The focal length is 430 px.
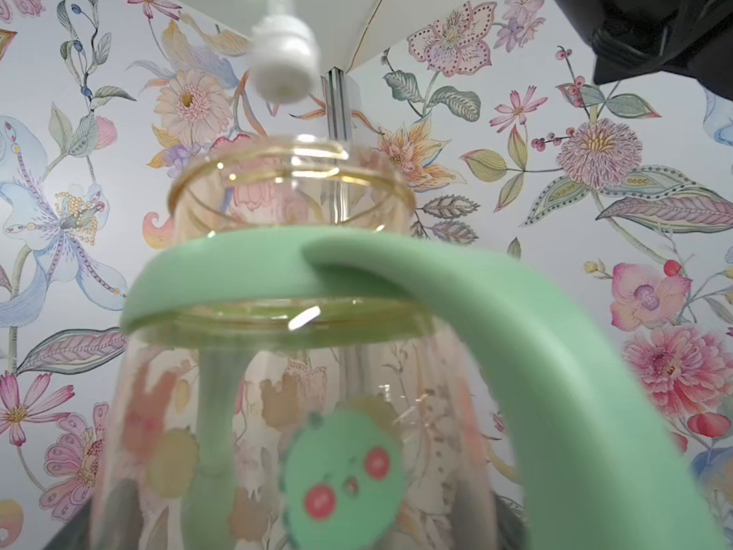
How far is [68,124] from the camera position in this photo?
0.517 m

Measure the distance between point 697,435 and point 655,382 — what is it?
0.067 m

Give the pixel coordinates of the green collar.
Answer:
(225,275)

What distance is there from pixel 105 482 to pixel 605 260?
70.8 centimetres

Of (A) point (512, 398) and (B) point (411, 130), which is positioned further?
(B) point (411, 130)

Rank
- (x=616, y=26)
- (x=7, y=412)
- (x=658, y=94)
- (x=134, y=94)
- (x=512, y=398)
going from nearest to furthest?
1. (x=512, y=398)
2. (x=616, y=26)
3. (x=7, y=412)
4. (x=134, y=94)
5. (x=658, y=94)

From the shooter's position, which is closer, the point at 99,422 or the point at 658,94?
the point at 99,422

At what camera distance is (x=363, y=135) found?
3.044 feet

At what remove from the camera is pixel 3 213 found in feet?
1.465

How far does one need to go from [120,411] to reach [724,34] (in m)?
0.242

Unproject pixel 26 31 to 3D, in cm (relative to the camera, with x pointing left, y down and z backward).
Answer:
(43.5, -29.2, -48.6)

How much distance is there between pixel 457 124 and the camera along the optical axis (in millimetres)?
803

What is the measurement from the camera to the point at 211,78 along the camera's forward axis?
28.05 inches

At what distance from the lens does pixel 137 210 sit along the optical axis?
0.580 metres

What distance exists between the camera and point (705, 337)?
0.607 m

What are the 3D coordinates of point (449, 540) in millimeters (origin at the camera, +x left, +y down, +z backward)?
(-12, 39, -72)

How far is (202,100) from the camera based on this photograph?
0.692 metres

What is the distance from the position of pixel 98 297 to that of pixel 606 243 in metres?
0.700
